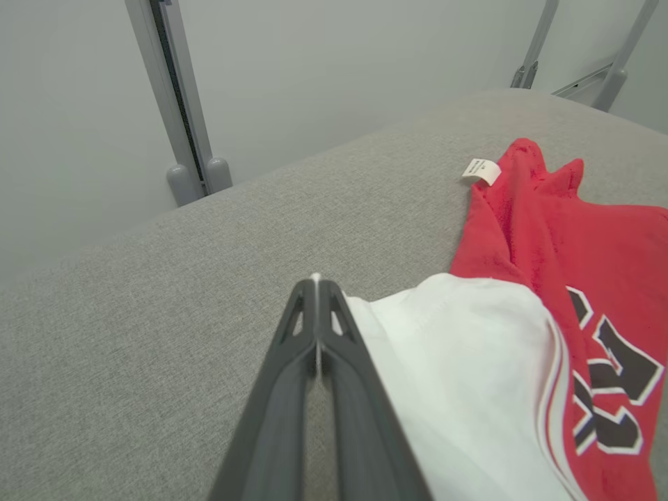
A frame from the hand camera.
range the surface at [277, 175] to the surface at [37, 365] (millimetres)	256
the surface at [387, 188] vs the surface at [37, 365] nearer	surface at [37, 365]
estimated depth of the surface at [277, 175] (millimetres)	362
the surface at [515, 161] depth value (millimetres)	314
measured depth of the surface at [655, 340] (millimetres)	196
